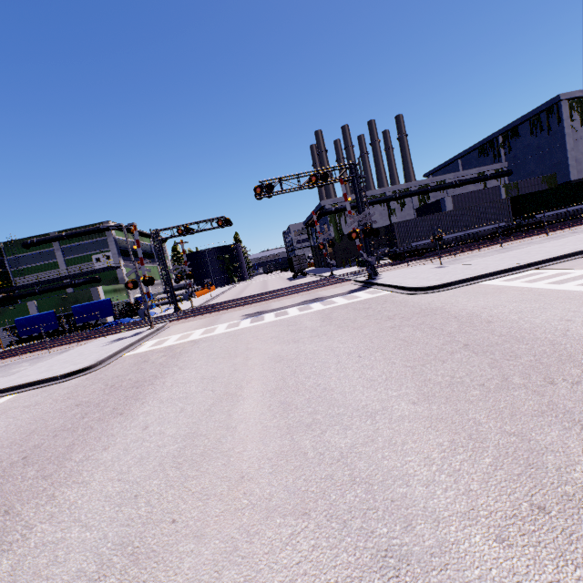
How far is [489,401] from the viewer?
4551mm

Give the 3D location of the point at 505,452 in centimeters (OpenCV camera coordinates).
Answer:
(257, 194, 351)

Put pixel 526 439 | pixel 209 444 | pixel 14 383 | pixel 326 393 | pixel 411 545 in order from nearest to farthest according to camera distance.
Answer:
1. pixel 411 545
2. pixel 526 439
3. pixel 209 444
4. pixel 326 393
5. pixel 14 383

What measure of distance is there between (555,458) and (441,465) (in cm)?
119

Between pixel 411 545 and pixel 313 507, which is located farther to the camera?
pixel 313 507

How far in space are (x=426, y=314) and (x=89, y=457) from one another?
9.93 meters

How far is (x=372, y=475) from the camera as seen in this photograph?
11.8 ft

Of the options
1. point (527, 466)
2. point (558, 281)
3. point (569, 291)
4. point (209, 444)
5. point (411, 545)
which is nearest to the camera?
point (411, 545)

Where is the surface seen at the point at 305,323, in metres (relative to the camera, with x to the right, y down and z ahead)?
(0.62, 1.43, 12.89)

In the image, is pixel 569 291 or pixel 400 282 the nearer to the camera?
pixel 569 291

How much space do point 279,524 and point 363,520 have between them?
0.93 metres

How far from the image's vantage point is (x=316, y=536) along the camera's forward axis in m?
2.98

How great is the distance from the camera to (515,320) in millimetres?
7723

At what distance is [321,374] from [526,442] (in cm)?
406

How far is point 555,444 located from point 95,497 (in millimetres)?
6257

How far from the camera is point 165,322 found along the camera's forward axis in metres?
23.0

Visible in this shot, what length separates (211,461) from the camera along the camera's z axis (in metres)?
4.61

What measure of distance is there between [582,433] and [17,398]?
52.8ft

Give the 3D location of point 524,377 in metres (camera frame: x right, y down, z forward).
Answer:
(3.98, 1.47, 4.98)

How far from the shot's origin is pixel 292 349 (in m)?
9.55

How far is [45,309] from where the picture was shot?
3806 centimetres

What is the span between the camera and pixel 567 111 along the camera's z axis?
37188mm

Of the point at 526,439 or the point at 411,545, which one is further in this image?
the point at 526,439
